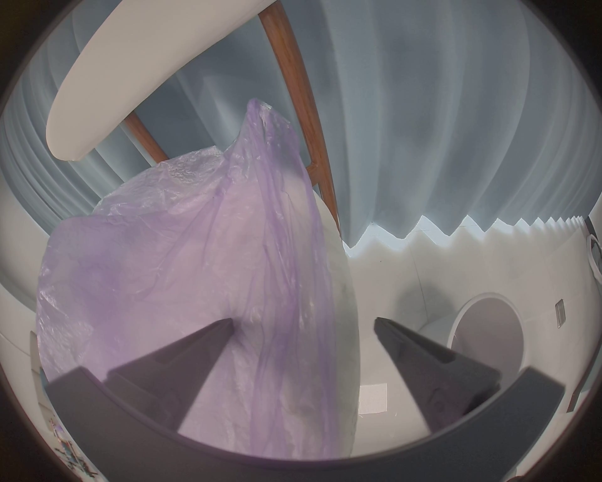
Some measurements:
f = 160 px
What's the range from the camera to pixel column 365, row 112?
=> 25.9cm
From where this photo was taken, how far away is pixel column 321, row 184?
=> 27.2cm
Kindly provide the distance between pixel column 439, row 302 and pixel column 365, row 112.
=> 58.1cm
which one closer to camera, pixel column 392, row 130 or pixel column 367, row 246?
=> pixel column 392, row 130
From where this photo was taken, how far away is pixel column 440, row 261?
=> 48.3cm
